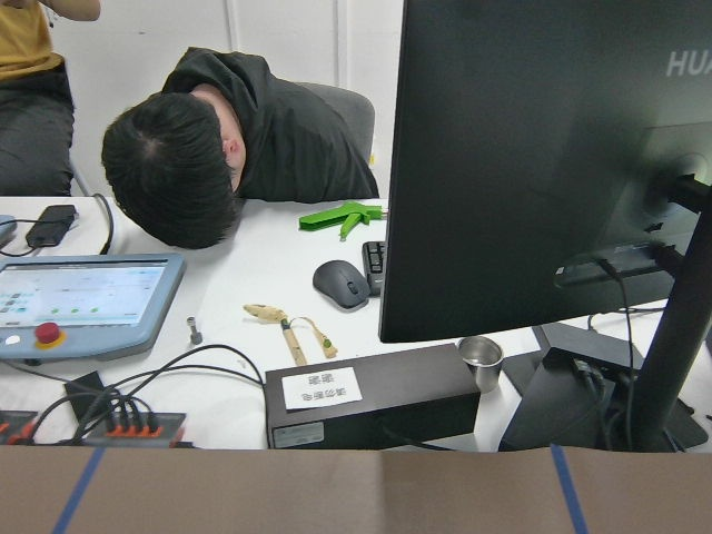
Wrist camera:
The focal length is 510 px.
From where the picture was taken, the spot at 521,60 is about 363 millimetres away.
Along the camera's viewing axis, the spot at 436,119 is 375 millimetres out.
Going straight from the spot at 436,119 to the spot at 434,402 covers 303 millimetres.
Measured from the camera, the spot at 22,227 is 956 millimetres away.
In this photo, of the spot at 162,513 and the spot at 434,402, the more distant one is the spot at 434,402.
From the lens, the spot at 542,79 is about 375 millimetres away.
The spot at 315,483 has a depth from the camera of 423 millimetres.
